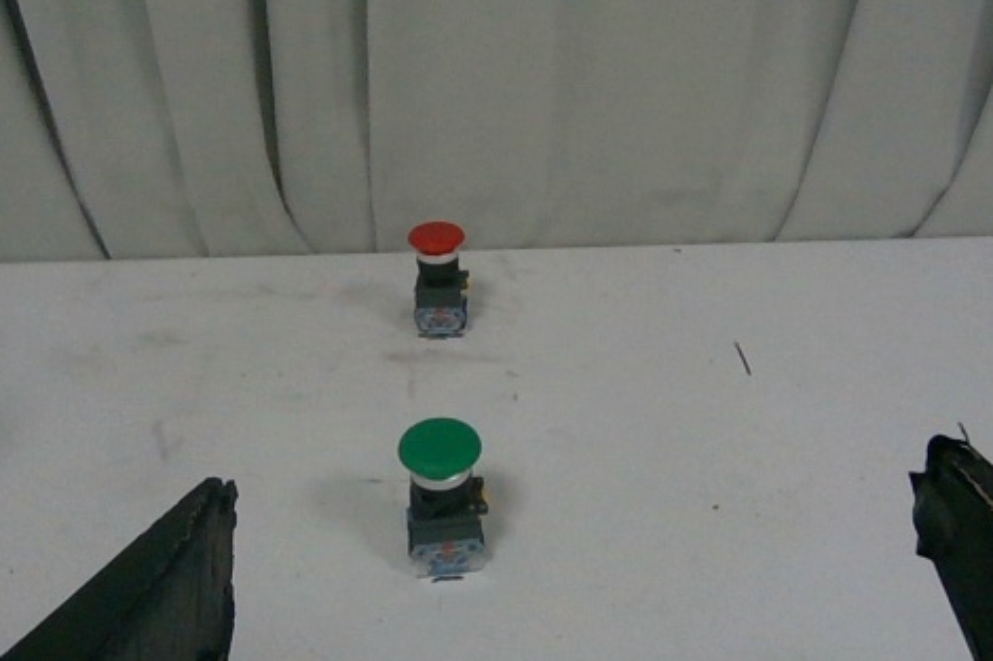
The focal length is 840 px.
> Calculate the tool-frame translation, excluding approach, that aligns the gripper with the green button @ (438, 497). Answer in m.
left 0.027, down 0.218
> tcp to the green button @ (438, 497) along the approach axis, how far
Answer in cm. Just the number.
22.5
